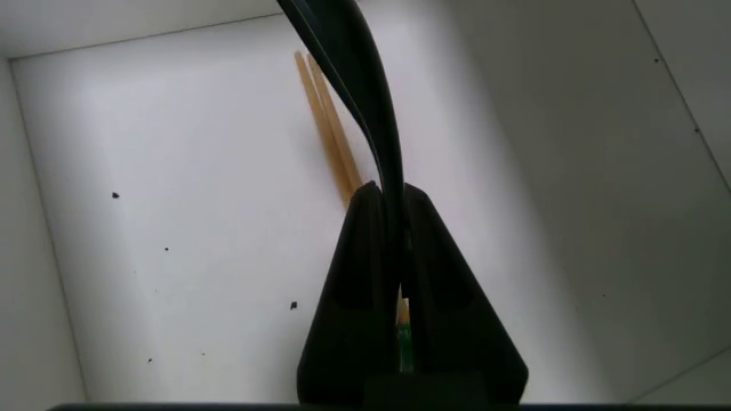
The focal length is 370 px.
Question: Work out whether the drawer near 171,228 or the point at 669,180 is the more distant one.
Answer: the point at 669,180

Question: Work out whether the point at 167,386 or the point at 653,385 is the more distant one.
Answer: the point at 653,385

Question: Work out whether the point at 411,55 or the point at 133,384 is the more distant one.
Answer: the point at 411,55

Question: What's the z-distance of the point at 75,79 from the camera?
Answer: approx. 0.192 m

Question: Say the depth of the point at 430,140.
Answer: approx. 0.218 m

